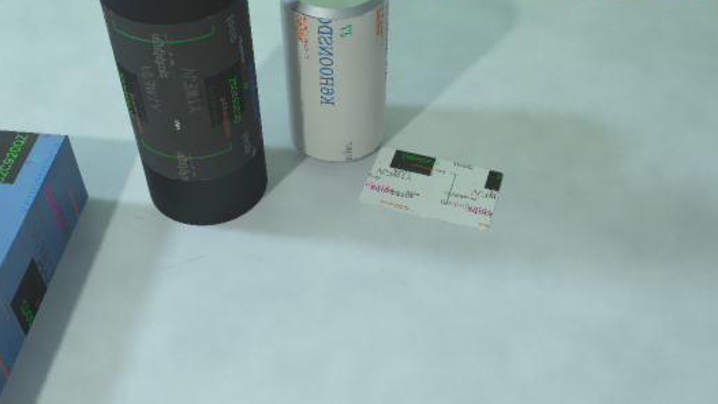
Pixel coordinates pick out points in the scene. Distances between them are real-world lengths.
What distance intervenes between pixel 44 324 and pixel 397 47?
333 millimetres

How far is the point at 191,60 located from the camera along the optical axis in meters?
0.453

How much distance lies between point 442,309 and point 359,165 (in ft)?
0.423

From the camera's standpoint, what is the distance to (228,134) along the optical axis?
1.637 ft

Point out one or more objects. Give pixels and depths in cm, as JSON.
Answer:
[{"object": "card", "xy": [433, 187], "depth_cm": 56.6}, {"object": "can", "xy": [335, 55], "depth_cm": 51.3}]

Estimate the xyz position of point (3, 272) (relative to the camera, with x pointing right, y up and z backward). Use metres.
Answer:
(-0.183, -0.036, -0.454)

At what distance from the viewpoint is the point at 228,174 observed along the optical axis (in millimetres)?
519

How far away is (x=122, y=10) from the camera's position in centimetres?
43.5

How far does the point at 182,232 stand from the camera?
0.540 metres

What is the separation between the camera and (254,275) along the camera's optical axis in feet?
1.696

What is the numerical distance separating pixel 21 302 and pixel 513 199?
302 mm

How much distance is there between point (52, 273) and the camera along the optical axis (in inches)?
20.25

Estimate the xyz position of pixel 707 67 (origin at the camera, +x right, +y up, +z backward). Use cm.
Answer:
(27.2, 10.5, -65.7)

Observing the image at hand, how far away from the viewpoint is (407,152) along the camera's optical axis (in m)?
0.589
